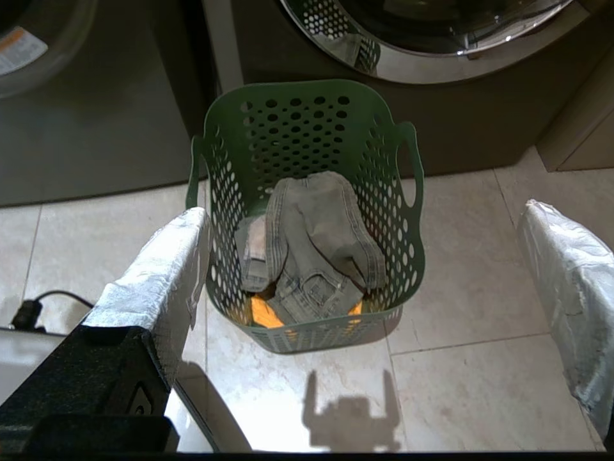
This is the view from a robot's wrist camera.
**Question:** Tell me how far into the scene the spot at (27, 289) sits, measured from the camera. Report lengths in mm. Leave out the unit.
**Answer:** 829

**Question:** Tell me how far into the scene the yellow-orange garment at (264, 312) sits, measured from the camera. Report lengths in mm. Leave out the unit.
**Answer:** 776

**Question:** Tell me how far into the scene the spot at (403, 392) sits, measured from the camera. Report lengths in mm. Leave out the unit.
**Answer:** 746

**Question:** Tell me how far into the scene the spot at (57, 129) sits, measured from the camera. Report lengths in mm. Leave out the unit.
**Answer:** 731

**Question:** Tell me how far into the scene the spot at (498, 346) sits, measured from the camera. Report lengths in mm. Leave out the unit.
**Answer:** 788

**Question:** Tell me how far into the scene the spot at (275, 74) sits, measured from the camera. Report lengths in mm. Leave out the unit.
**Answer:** 670

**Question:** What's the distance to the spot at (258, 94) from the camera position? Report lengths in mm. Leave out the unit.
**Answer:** 673

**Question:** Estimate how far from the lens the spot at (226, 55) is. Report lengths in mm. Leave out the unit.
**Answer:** 649

